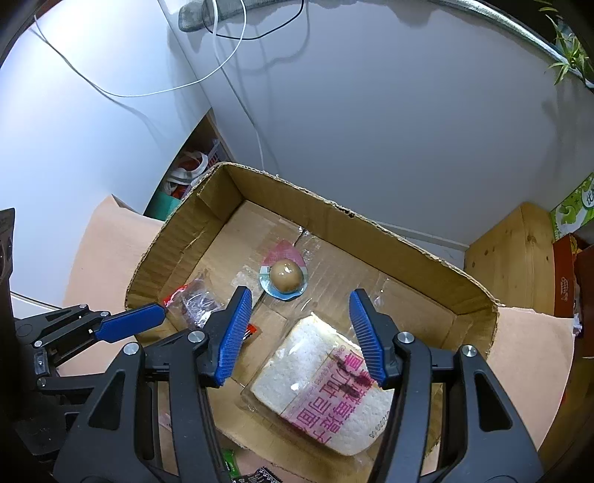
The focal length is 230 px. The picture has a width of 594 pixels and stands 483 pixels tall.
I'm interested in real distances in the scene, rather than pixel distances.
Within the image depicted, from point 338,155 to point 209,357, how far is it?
2.024 feet

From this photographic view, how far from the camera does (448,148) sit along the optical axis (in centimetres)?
43.1

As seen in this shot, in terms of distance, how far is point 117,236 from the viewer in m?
0.259

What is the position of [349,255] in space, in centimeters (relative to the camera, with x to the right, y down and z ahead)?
(4.5, 1.9, 19.7)

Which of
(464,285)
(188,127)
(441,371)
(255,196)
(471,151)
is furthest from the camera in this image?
(188,127)

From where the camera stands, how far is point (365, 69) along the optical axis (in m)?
0.342

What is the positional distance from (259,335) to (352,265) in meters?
0.101

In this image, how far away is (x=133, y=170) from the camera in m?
0.377

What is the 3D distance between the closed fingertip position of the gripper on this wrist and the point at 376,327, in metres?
0.055

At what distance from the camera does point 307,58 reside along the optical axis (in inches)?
14.06

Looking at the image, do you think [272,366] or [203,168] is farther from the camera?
[203,168]

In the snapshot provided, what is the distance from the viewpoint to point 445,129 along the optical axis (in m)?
0.390

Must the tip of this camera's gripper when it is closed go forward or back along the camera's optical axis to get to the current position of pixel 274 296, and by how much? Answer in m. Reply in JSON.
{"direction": "forward", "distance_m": 0.057}

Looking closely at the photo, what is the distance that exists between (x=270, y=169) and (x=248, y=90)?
334mm

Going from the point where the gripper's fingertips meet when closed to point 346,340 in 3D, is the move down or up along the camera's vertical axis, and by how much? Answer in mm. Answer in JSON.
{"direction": "down", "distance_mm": 36}

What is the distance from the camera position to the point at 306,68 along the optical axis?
38.0cm

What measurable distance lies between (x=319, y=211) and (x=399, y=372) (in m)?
0.126

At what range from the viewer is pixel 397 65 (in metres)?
0.306

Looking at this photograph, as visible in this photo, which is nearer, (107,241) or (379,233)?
(379,233)

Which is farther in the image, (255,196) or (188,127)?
(188,127)

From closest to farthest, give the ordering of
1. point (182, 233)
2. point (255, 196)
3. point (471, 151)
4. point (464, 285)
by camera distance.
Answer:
point (464, 285), point (182, 233), point (255, 196), point (471, 151)

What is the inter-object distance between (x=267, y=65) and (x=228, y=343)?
51.6cm

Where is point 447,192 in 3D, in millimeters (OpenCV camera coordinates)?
(441, -126, 568)

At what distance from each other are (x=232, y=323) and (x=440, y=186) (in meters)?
0.665

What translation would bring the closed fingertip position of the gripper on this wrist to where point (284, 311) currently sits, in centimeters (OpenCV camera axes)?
(-1.3, 2.9, 5.8)

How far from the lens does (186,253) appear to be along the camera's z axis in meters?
0.201

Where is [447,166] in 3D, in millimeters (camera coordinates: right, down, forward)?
(384, -177, 483)
